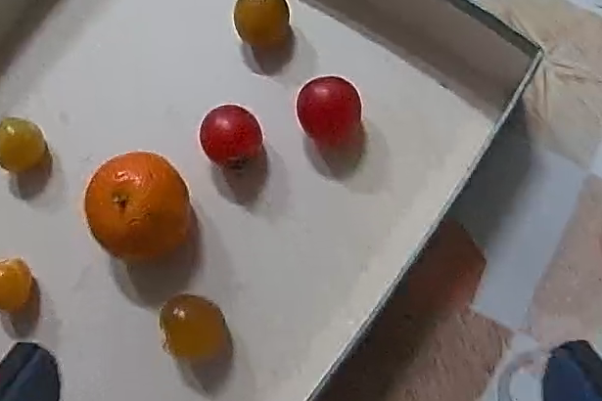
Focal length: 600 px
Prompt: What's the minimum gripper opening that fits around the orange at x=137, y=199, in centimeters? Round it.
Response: Around 4 centimeters, I'd say.

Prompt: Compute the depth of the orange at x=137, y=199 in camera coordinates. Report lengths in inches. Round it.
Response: The camera is 7 inches from the orange at x=137, y=199.

